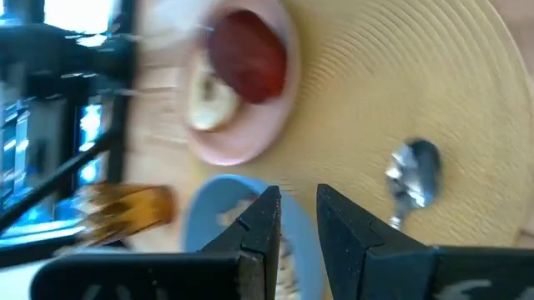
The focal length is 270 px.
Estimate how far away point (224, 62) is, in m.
0.23
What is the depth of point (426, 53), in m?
0.19
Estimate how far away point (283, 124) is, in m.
0.28
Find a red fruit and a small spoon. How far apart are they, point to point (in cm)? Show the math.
Red fruit: pixel (245, 47), depth ≈ 22.9 cm
Small spoon: pixel (414, 170), depth ≈ 18.9 cm
Difference in the image plane ≈ 16.0 cm
Depth difference = 22.9 - 18.9 = 4.0 cm
Total distance = sqrt(difference in the image plane^2 + depth difference^2) = sqrt(16.0^2 + 4.0^2) = 16.5 cm
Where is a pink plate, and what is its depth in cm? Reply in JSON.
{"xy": [227, 147], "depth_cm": 32.1}
